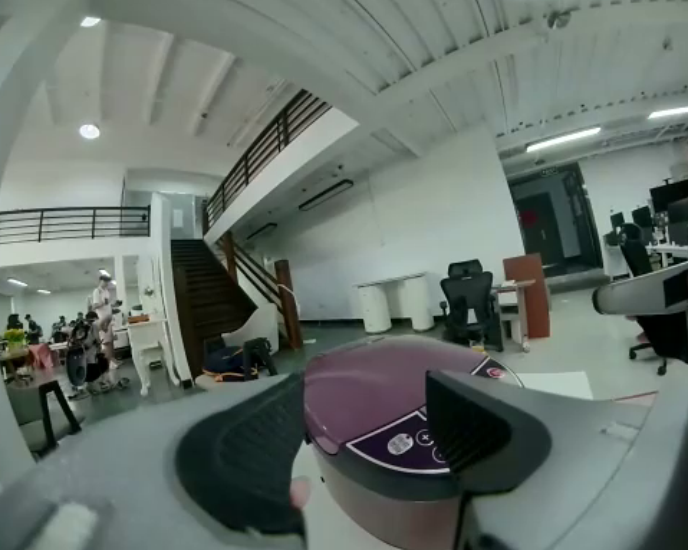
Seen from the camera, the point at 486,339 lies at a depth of 233.7 cm.
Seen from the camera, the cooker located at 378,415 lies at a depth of 18.8 cm.
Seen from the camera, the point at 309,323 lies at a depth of 470.5 cm.
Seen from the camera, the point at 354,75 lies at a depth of 148.4 cm.
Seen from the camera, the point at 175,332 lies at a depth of 195.2 cm.
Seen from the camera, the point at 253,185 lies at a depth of 330.5 cm.
